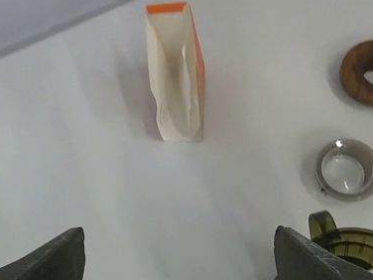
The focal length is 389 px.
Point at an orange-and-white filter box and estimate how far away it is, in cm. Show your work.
Location: (179, 85)
Edges: (171, 3), (182, 141)
Span in pixels = √((182 − 171)² + (141 − 3)²) = 138 px
True span ≈ 17.6 cm
Distance = focal length × true span ÷ span in pixels = 389 × 17.6 ÷ 138 = 49.6 cm
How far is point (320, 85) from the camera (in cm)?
55.0
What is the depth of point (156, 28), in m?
0.469
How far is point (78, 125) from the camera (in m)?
0.575
